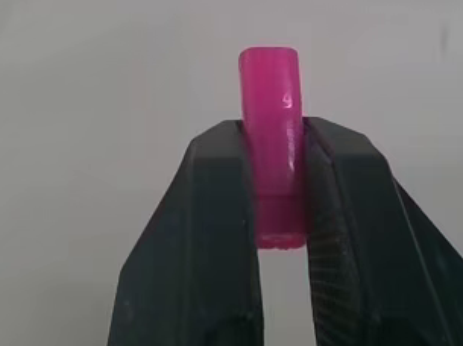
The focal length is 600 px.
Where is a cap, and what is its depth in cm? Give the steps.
Pixel: (270, 119)
Opposite edges: (268, 48), (280, 249)
Apparent span = √((280 − 268)² + (249 − 48)²) = 201 px
True span ≈ 3.1 cm
Distance from the camera = focal length × true span / apparent span = 600 × 3.1 / 201 = 9.3 cm
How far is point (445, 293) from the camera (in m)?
0.063
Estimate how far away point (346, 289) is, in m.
0.065
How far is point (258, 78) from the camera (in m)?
0.094
